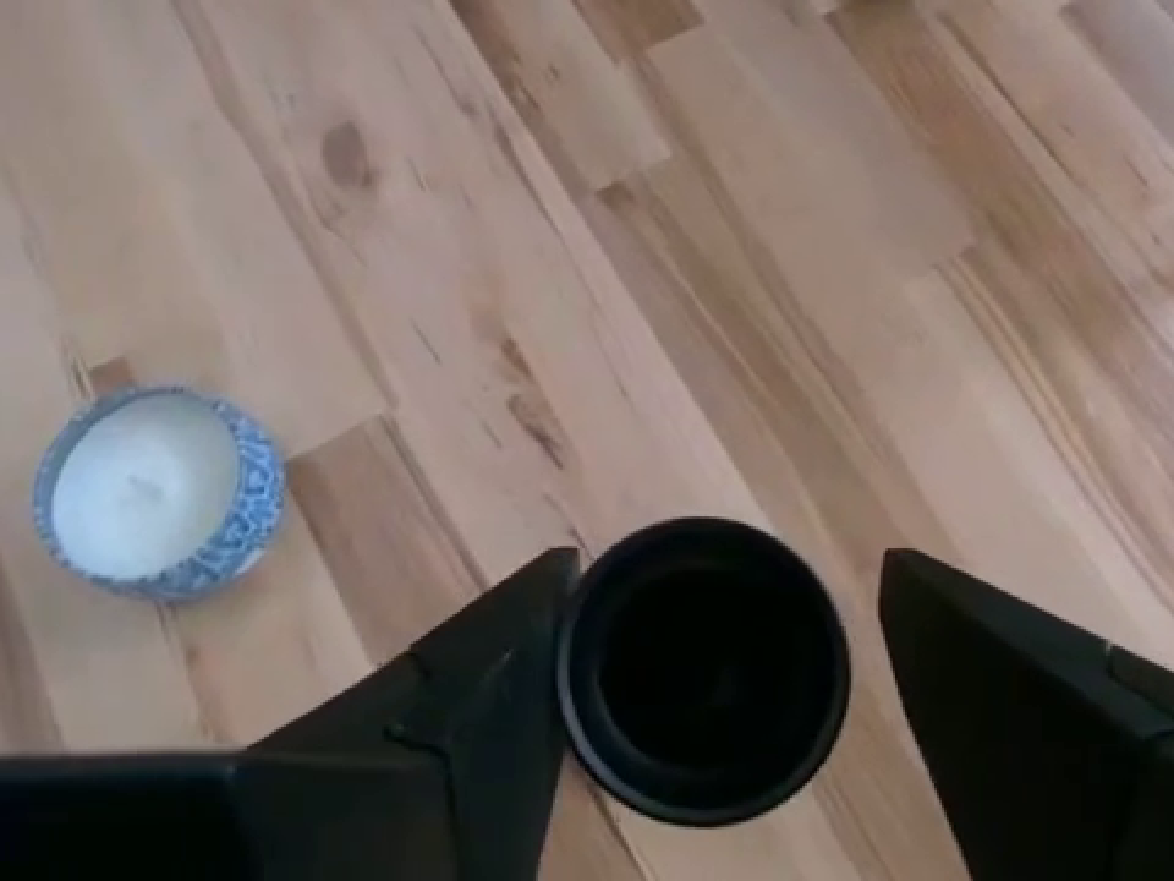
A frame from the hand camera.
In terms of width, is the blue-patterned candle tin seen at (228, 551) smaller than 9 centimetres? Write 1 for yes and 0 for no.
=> 1
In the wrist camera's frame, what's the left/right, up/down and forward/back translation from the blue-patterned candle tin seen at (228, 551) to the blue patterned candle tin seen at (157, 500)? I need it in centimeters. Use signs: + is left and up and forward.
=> (1.9, 1.5, -0.3)
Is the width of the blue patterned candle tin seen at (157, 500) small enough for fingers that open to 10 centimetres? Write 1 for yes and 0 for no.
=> 1
